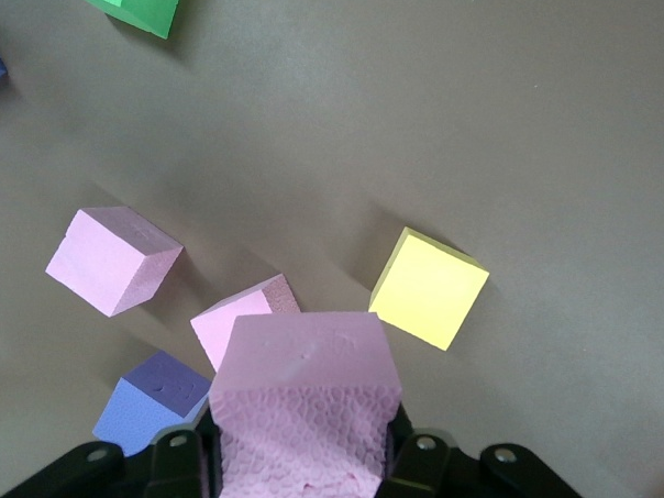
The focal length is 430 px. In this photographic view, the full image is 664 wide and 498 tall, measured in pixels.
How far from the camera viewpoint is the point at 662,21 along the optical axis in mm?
302

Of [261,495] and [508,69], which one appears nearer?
[261,495]

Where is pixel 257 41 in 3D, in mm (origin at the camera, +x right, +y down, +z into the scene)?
(-59, -166, 343)

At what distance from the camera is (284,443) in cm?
12.5

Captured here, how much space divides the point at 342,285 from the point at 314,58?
183mm

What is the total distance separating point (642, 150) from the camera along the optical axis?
313 mm

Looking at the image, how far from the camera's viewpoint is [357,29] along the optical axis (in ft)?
1.086

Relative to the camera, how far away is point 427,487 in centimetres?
8.9

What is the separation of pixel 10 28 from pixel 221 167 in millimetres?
221

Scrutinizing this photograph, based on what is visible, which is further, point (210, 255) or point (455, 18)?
point (210, 255)

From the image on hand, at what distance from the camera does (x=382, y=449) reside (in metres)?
0.128

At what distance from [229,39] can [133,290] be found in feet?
0.708

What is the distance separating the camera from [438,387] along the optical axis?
14.11 inches

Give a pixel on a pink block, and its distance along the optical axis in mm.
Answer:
(306,413), 124 mm

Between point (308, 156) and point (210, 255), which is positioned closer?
point (308, 156)

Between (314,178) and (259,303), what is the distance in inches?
4.44

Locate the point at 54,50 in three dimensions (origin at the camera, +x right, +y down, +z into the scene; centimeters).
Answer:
(-23.8, -17.1, 36.9)

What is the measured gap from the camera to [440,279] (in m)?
0.286
